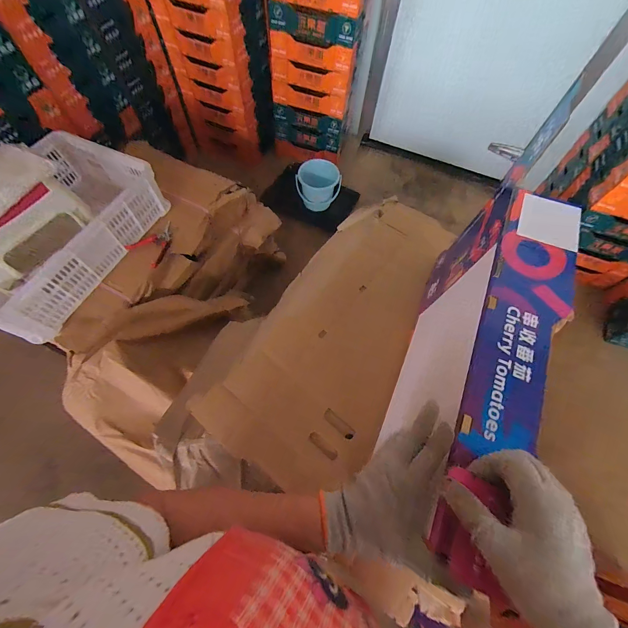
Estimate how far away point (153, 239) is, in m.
0.972
